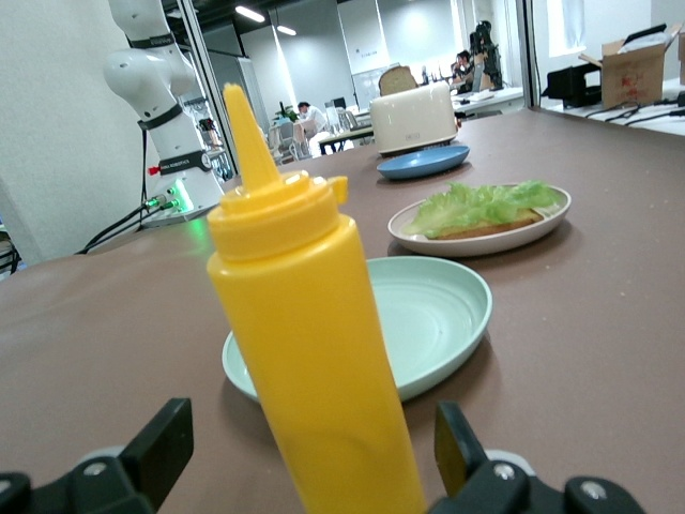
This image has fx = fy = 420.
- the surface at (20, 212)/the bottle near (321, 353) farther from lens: the surface at (20, 212)
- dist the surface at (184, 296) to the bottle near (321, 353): 438 millimeters
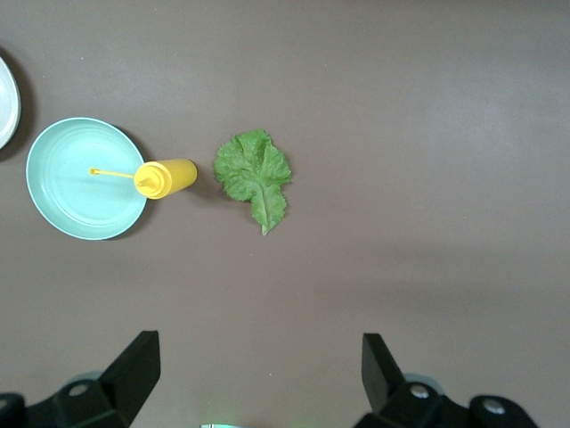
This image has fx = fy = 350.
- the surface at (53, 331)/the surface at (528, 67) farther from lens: the surface at (53, 331)
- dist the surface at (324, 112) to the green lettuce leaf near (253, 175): 152 millimeters
